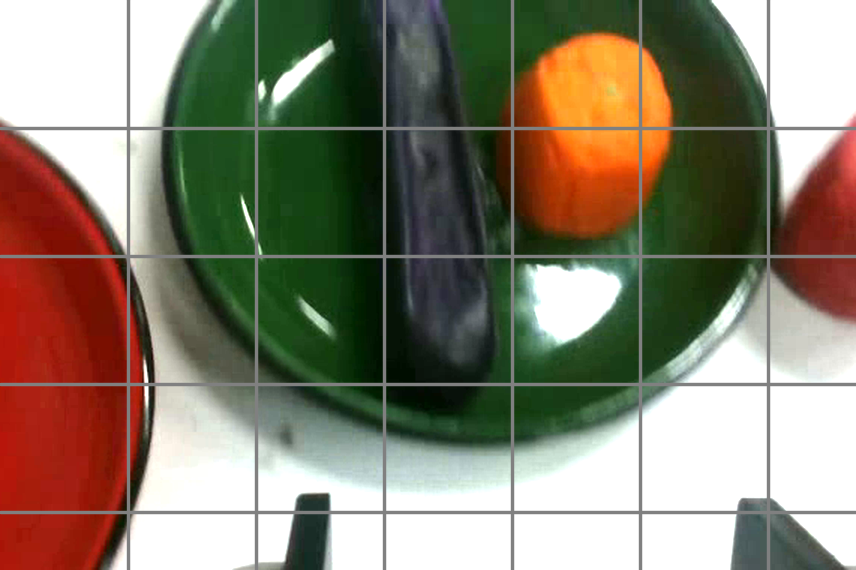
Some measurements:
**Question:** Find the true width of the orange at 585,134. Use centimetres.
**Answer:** The orange at 585,134 measures 6.3 centimetres across.

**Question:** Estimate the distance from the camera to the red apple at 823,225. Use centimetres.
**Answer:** The distance from the camera to the red apple at 823,225 is 31.9 centimetres.

